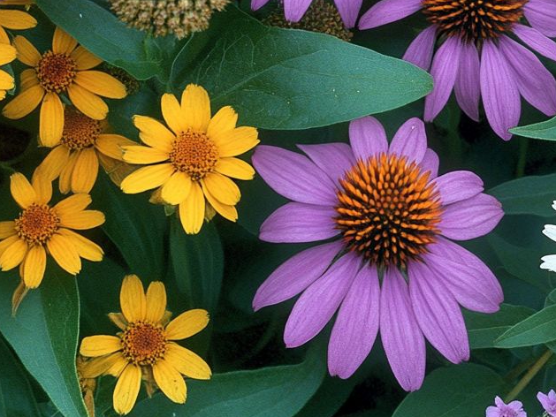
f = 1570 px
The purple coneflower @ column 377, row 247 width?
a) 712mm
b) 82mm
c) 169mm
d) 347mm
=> b
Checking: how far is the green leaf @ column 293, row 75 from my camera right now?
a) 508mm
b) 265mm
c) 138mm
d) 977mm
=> a
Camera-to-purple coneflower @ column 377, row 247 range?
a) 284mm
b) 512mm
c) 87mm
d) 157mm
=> b
